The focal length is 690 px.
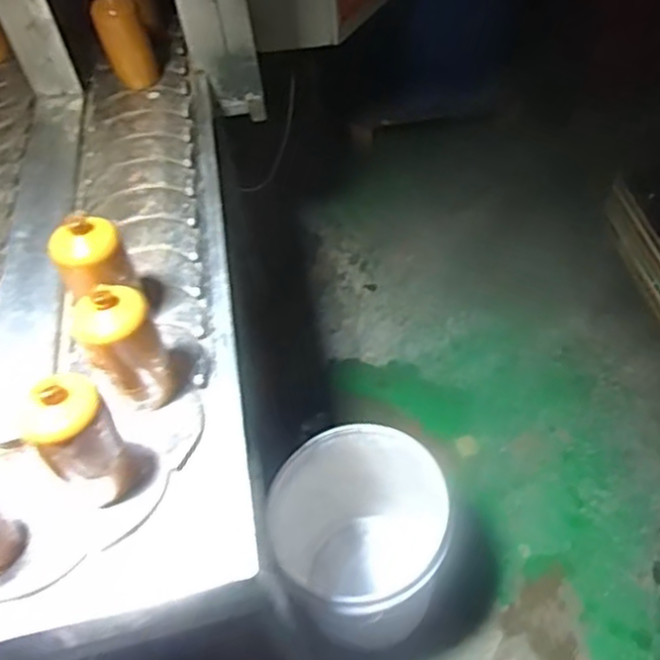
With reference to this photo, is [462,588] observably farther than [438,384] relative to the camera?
No

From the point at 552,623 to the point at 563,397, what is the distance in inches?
20.94

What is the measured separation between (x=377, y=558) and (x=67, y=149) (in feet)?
3.266

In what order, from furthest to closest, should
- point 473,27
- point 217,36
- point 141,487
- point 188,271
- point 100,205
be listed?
point 473,27, point 217,36, point 100,205, point 188,271, point 141,487

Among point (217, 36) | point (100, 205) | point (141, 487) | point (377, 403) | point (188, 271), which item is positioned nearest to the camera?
point (141, 487)

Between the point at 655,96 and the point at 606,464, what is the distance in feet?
3.854

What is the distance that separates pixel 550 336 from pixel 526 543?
560 millimetres

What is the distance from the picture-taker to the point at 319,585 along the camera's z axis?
1.493 m

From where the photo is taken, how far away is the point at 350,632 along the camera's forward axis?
1295 mm

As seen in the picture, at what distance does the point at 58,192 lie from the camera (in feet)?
3.996

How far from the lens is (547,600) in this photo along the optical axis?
4.545 ft

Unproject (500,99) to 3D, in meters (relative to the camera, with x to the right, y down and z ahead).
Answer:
(0.573, -0.772, 2.209)

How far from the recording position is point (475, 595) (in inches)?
55.56

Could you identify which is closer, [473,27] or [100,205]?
[100,205]

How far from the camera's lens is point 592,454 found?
5.177 ft

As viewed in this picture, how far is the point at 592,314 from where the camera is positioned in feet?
5.859

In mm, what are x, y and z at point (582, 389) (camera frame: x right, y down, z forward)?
(637, 150, 1663)

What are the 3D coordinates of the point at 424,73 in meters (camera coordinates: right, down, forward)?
(0.319, -0.845, 2.210)

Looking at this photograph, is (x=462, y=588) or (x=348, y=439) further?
(x=462, y=588)

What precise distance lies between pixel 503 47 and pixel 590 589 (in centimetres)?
163.9

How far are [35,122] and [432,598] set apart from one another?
117.9cm

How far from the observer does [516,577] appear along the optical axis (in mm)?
1421

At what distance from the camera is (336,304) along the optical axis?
1.910 m
